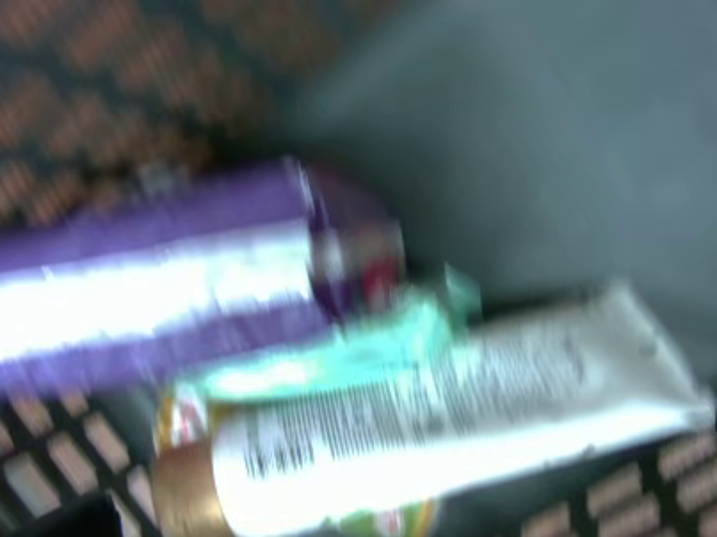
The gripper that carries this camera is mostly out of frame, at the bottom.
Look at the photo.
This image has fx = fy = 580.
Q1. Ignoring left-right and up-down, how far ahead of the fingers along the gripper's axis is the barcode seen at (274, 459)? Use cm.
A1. 10.2

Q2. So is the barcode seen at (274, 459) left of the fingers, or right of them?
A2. left

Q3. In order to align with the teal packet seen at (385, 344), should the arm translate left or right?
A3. left

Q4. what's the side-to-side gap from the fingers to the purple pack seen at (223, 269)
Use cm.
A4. left: 5.3

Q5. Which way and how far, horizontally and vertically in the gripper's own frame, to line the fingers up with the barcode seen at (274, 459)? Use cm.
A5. left: 5.2, down: 7.1

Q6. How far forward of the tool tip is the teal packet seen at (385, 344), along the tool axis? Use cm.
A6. 12.4

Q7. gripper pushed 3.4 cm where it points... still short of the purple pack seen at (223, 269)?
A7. Yes.

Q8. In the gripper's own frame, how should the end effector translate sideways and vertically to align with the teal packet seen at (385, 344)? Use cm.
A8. left: 1.0, down: 3.3

